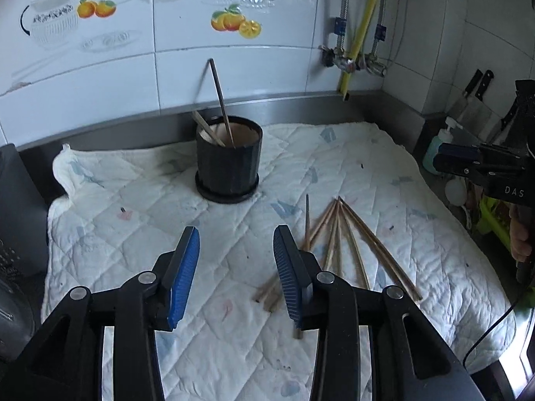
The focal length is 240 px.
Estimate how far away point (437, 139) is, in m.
0.469
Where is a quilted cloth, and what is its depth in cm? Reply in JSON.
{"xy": [126, 209], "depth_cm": 36.5}
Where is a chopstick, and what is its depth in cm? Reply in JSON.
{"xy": [213, 67], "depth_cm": 39.5}
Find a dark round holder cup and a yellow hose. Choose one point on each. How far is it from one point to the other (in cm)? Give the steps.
Dark round holder cup: pixel (226, 177), depth ≈ 36.8 cm
Yellow hose: pixel (344, 79), depth ≈ 53.6 cm
Offset in the image plane ≈ 38.0 cm
Depth offset = 53.6 - 36.8 = 16.8 cm
Distance = √(offset in the image plane² + depth offset²) = √(38.0² + 16.8²) = 41.5 cm
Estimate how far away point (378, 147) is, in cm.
53.6
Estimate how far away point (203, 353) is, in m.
0.206
